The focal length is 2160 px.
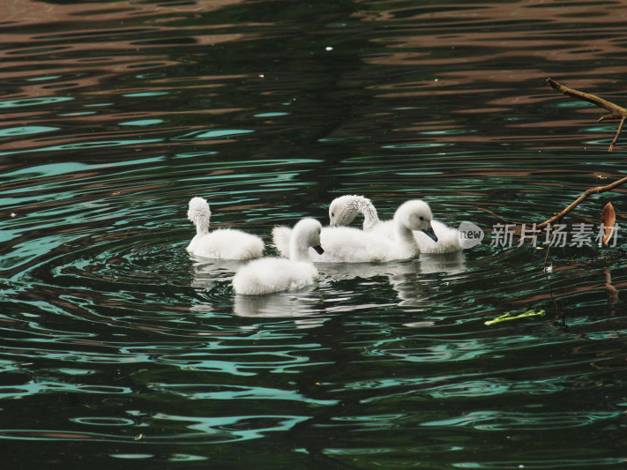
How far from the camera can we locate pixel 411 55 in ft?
110

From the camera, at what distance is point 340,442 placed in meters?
10.4

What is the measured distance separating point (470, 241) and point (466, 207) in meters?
1.87

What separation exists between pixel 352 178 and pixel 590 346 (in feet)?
30.5

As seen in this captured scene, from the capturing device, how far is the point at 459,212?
745 inches

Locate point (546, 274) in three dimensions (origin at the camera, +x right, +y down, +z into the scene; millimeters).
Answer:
(1619, 276, 15033)

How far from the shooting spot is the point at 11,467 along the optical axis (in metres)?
10.4

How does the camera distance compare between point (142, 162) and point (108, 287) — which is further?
point (142, 162)

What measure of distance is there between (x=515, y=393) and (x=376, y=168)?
35.6 ft

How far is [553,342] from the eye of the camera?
41.1 ft

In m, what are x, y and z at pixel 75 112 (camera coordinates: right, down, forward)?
(-3.17, -1.63, 28.73)

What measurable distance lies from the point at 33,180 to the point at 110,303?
8143 millimetres

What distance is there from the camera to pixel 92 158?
2408cm

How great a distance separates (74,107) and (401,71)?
5060mm

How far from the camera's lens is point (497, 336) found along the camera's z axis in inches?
501

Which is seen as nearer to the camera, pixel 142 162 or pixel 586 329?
pixel 586 329

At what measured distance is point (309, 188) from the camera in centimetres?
2077

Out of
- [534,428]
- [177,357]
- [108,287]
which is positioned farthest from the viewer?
[108,287]

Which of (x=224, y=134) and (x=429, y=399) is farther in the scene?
(x=224, y=134)

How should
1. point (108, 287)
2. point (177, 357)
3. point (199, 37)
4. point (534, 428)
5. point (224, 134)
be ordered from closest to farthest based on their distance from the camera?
point (534, 428) → point (177, 357) → point (108, 287) → point (224, 134) → point (199, 37)

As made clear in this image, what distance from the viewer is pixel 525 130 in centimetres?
2423

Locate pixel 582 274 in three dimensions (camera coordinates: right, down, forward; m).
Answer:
(1.87, 0.28, 15.03)

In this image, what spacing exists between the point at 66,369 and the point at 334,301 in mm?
2545
